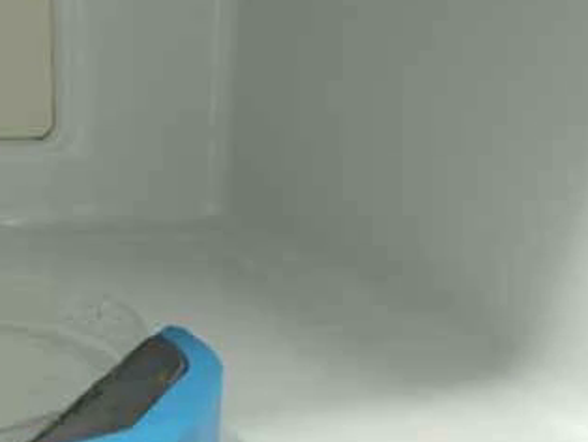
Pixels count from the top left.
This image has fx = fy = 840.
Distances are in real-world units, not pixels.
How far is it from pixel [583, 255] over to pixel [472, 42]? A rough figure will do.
6 cm

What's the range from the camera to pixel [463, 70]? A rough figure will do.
23 cm

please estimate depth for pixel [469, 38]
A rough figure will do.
23 cm

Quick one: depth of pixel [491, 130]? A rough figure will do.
22 cm

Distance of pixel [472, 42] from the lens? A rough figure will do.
23 cm

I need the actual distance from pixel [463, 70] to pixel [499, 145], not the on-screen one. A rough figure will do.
2 cm

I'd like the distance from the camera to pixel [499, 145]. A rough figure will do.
22 cm

